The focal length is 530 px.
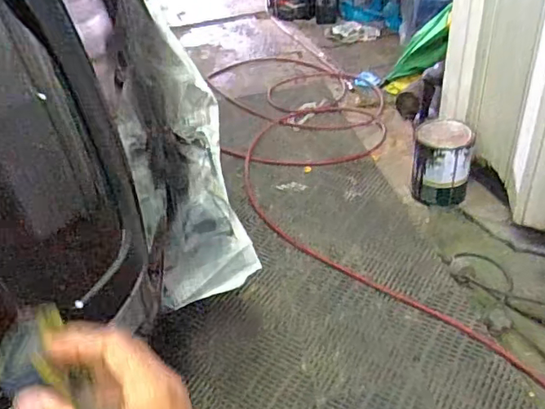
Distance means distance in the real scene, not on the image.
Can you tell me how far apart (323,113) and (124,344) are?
171.2 cm

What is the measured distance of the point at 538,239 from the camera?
1.300 meters

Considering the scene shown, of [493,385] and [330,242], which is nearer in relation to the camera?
[493,385]

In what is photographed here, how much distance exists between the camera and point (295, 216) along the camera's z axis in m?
1.533

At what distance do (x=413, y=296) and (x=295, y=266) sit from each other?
0.299 metres

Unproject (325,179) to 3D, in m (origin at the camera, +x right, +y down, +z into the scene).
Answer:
(0.163, -0.077, 1.633)

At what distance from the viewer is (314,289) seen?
130.4 cm

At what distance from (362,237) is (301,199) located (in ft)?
0.782

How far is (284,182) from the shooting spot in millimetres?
1672

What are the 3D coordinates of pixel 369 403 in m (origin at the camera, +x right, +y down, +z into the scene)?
(0.192, 0.394, 1.057)

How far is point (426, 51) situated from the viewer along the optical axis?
1887mm

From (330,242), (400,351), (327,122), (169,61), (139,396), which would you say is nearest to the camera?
(139,396)

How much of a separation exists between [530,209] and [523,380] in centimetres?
43.0

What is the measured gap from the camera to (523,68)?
1.247 meters

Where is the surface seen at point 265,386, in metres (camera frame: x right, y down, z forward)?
(-0.014, 0.379, 1.113)

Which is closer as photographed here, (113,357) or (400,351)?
(113,357)

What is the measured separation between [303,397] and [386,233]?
538mm

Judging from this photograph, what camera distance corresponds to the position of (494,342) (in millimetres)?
1145

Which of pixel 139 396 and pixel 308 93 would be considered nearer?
pixel 139 396

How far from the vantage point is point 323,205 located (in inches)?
61.40

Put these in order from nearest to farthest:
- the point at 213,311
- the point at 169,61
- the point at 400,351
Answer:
the point at 169,61 < the point at 400,351 < the point at 213,311

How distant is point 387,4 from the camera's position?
2.434 meters

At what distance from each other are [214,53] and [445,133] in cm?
135.9
